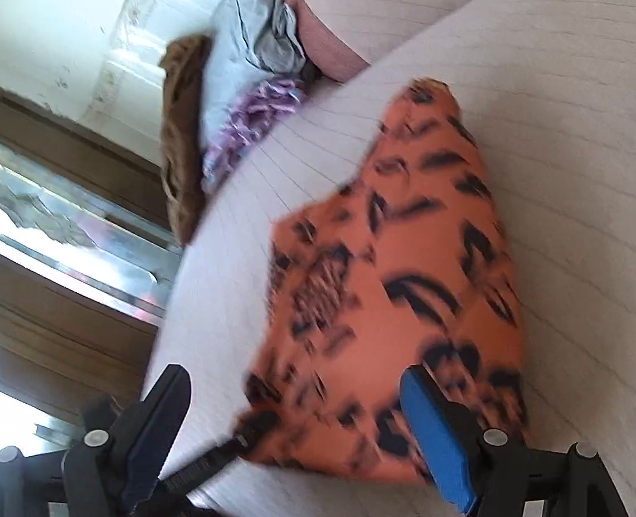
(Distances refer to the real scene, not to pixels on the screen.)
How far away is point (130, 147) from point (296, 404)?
4.585ft

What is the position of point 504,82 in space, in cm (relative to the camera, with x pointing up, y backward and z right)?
(17.5, -27.5, 18.9)

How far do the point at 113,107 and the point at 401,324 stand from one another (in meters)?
1.481

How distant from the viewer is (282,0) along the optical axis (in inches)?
22.76

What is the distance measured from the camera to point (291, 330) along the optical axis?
0.264 meters

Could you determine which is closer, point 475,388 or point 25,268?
point 475,388

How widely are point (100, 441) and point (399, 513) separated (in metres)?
0.195

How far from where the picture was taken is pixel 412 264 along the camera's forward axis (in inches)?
7.01

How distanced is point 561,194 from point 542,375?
12.0 centimetres

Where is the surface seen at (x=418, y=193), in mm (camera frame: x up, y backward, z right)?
(39, -197, 60)

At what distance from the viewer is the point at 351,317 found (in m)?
0.200

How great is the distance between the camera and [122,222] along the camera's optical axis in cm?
117.5

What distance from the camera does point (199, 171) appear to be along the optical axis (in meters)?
0.849

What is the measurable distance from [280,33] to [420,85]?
1.597 feet

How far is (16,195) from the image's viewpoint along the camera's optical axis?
3.020 ft

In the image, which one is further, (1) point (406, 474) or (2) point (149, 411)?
(1) point (406, 474)

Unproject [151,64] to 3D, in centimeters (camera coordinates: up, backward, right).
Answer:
(71.1, -99.9, -58.7)

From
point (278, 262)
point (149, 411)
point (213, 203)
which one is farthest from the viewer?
point (213, 203)

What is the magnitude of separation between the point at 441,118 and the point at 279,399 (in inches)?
9.32

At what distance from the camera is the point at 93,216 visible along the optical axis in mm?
1104

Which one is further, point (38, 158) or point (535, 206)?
point (38, 158)

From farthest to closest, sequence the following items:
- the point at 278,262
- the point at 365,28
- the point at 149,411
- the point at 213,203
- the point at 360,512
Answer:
the point at 213,203
the point at 365,28
the point at 278,262
the point at 360,512
the point at 149,411

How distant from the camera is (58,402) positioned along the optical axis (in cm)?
83.9
